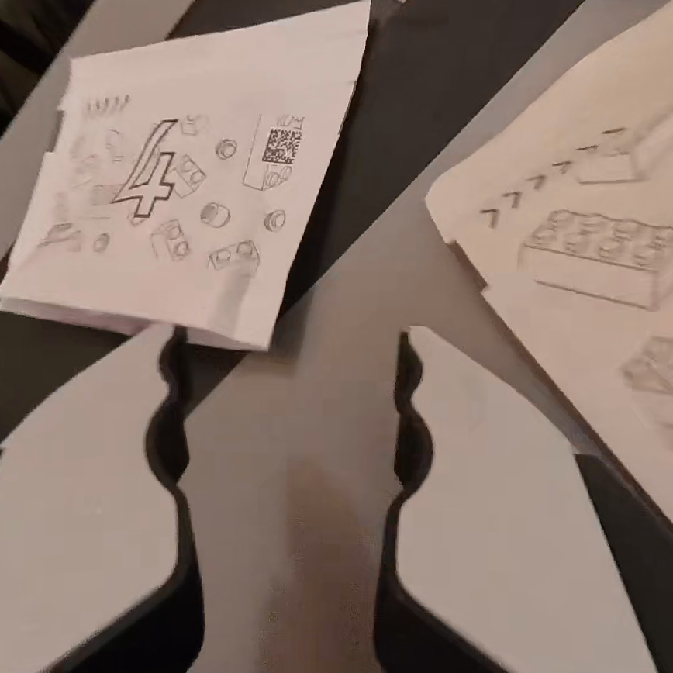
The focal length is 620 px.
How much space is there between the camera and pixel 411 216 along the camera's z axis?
0.564 ft

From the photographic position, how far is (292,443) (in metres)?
0.172

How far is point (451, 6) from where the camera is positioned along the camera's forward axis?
0.184 meters

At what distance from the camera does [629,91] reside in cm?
14.5

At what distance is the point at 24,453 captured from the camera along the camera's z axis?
0.282 feet

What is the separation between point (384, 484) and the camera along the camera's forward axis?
155 millimetres

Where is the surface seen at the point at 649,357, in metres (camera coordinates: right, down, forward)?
(0.057, 0.005, 0.120)

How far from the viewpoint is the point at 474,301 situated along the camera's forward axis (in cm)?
15.6

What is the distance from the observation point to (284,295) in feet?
0.612

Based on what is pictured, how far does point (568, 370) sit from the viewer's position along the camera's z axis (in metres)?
0.127
